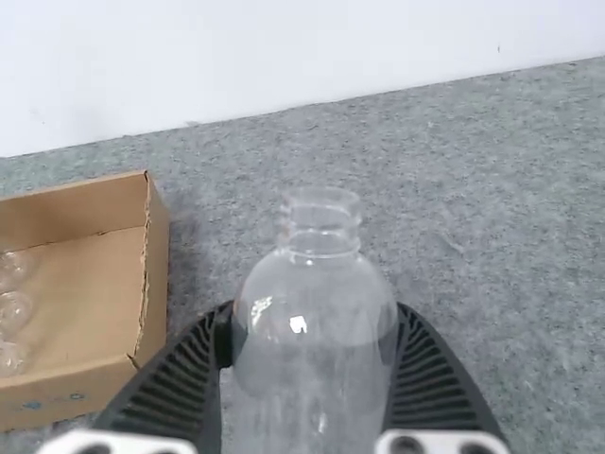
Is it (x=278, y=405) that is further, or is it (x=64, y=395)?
(x=64, y=395)

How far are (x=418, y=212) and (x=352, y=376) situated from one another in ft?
0.837

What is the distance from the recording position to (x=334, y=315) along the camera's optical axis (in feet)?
0.357

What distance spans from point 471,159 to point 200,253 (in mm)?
251

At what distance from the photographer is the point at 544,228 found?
32.9cm

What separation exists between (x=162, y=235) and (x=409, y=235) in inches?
7.44

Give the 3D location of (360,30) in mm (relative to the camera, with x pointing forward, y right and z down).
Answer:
(419, 48, -193)

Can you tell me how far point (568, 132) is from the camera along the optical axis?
0.403 m

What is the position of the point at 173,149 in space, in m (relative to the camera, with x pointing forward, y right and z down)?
(0.429, -0.139, -0.078)

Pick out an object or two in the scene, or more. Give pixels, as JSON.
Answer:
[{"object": "clear plastic bottle", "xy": [318, 274]}]

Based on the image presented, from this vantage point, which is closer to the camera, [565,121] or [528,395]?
[528,395]

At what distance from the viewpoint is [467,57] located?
0.460 m

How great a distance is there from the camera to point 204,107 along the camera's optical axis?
1.473 feet

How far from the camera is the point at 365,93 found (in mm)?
468

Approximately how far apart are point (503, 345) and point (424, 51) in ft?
1.030

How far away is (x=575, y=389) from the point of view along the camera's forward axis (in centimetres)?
24.7

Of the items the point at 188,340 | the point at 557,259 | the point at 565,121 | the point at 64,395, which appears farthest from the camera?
the point at 565,121

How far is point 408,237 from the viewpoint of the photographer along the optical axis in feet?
1.086
